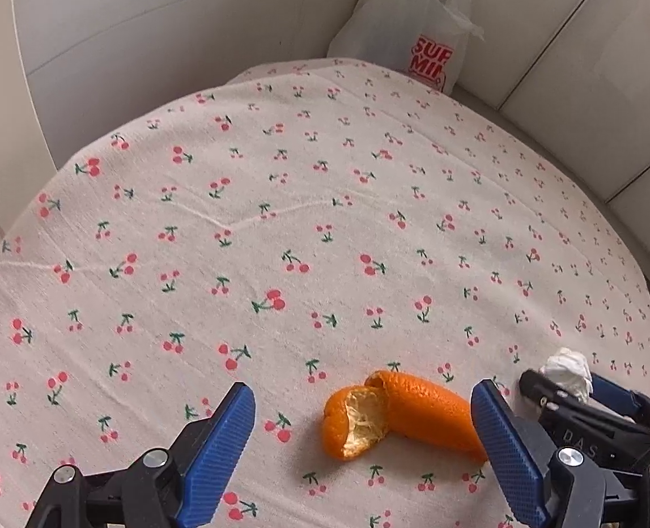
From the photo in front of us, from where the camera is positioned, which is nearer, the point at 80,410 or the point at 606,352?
the point at 80,410

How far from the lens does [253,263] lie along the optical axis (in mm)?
193

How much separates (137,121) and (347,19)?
61.5cm

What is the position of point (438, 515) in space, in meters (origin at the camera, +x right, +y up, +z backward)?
(0.058, -0.133, -0.143)

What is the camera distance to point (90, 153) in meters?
0.178

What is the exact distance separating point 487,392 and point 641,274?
429 mm

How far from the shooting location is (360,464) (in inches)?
5.97

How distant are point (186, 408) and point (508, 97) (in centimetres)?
90.9

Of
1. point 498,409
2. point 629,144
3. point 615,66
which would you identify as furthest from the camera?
point 629,144

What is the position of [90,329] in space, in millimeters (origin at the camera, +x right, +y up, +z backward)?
(-124, -30, -151)

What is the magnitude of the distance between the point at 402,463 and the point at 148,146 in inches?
9.77

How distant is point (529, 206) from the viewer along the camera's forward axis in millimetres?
289

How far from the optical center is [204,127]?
23.4 centimetres

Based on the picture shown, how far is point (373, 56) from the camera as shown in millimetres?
604

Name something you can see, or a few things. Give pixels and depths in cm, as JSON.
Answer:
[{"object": "curled orange citrus peel", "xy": [399, 422], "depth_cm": 15.4}]

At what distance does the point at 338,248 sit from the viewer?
0.695ft

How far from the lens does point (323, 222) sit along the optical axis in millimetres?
218

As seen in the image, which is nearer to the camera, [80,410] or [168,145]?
[80,410]
